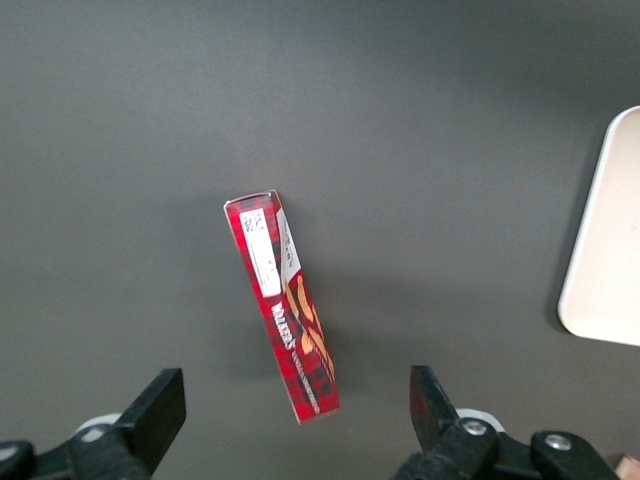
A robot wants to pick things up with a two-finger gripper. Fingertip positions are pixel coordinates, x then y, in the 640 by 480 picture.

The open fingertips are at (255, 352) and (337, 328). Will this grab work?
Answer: Yes

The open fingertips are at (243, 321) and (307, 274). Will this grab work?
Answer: Yes

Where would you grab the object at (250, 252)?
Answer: [[240, 311], [322, 302]]

